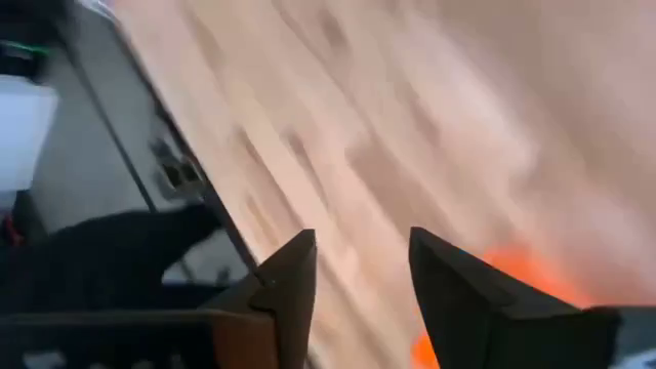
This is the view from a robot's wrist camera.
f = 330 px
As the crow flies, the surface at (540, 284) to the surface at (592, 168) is 9.5 cm.
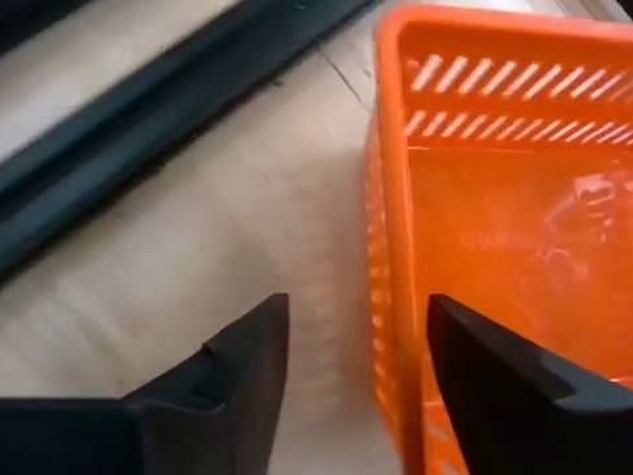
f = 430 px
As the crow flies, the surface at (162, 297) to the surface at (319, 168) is 6.4 cm.
